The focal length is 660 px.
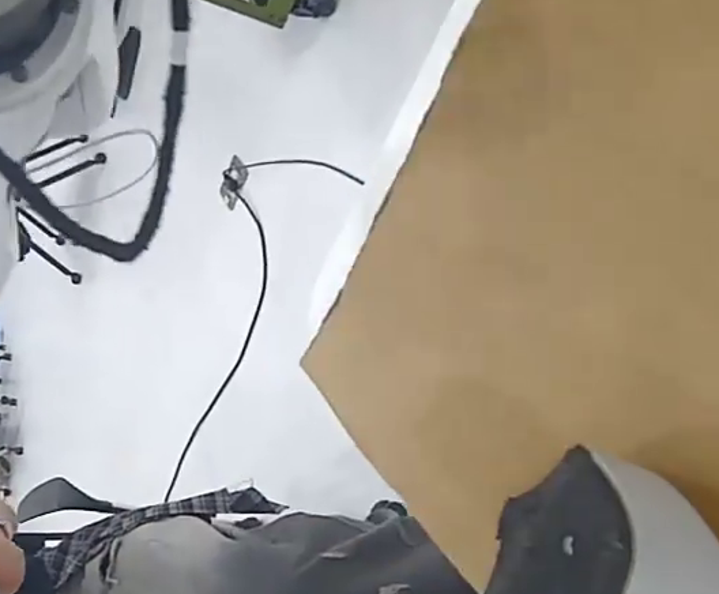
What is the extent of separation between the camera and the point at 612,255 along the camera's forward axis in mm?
110

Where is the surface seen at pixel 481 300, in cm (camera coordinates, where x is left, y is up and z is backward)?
(-2.0, -0.1, -12.5)

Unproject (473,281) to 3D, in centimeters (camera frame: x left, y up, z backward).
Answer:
(-1.9, 0.2, -12.6)

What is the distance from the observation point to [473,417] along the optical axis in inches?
5.04

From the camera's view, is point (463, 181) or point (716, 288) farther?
point (463, 181)

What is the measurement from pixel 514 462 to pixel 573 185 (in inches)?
1.85

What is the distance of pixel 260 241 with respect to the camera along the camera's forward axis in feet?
5.639

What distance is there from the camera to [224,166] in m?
1.956

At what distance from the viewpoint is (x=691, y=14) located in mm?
104

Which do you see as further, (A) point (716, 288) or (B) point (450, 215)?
(B) point (450, 215)

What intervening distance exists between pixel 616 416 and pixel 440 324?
35 millimetres

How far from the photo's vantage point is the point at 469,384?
12.8 centimetres

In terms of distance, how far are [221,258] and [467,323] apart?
5.899 feet

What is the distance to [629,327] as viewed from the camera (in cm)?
10.9

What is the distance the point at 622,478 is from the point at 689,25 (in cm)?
6.1

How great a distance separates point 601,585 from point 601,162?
0.061 metres

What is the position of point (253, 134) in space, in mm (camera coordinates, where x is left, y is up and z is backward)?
(296, 428, -1846)

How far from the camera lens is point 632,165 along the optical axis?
10.8 centimetres

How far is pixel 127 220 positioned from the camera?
2586mm

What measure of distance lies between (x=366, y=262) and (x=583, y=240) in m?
0.045
